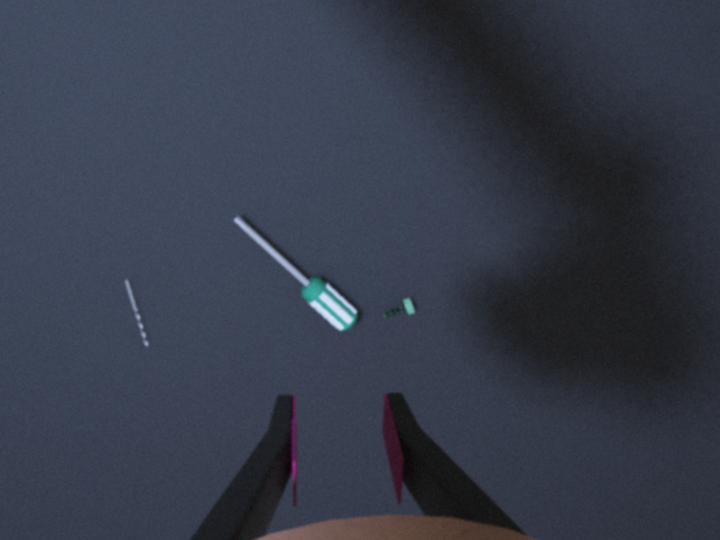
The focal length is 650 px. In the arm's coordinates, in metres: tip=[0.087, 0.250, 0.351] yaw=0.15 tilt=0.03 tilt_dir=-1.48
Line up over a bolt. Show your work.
Bolt: at (401, 308)
Going straight down, the gripper lands at: (313, 161)
Gap right in the picture ≈ 0.065 m
Gap up in the picture ≈ -0.109 m
Picture right, in the arm's axes = (cos(yaw), sin(yaw)) = (cos(0.15), sin(0.15)) = (0.989, 0.149)
Picture up, in the arm's axes = (-sin(yaw), cos(yaw)) = (-0.149, 0.989)
Move = gap right * picture right + gap up * picture up = 0.065 * (0.989, 0.149) + (-0.109) * (-0.149, 0.989) = (0.081, -0.098) m
Goal = tip + move = (0.087, 0.250) + (0.081, -0.098) = (0.168, 0.152) m
Distance to move = sqrt(0.081^2 + (-0.098)^2) = 0.127 m
Lined up to begin with (within 0.02 m)? 0.127 >= 0.02, so no
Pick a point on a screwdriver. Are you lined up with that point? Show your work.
Screwdriver: at (312, 288)
Going straight down, the gripper lands at: (313, 161)
Gap right in the picture ≈ -0.001 m
Gap up in the picture ≈ -0.087 m
Picture right, in the arm's axes = (cos(yaw), sin(yaw)) = (cos(0.15), sin(0.15)) = (0.989, 0.149)
Picture up, in the arm's axes = (-sin(yaw), cos(yaw)) = (-0.149, 0.989)
Move = gap right * picture right + gap up * picture up = -0.001 * (0.989, 0.149) + (-0.087) * (-0.149, 0.989) = (0.012, -0.086) m
Goal = tip + move = (0.087, 0.250) + (0.012, -0.086) = (0.099, 0.164) m
Distance to move = sqrt(0.012^2 + (-0.086)^2) = 0.087 m
Lined up (within 0.02 m)? 0.087 >= 0.02, so no
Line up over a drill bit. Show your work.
Drill bit: at (135, 310)
Going straight down, the gripper lands at: (313, 161)
Gap right in the picture ≈ -0.134 m
Gap up in the picture ≈ -0.109 m
Picture right, in the arm's axes = (cos(yaw), sin(yaw)) = (cos(0.15), sin(0.15)) = (0.989, 0.149)
Picture up, in the arm's axes = (-sin(yaw), cos(yaw)) = (-0.149, 0.989)
Move = gap right * picture right + gap up * picture up = -0.134 * (0.989, 0.149) + (-0.109) * (-0.149, 0.989) = (-0.116, -0.128) m
Goal = tip + move = (0.087, 0.250) + (-0.116, -0.128) = (-0.029, 0.122) m
Distance to move = sqrt((-0.116)^2 + (-0.128)^2) = 0.173 m
Lined up to begin with (within 0.02 m)? 0.173 >= 0.02, so no
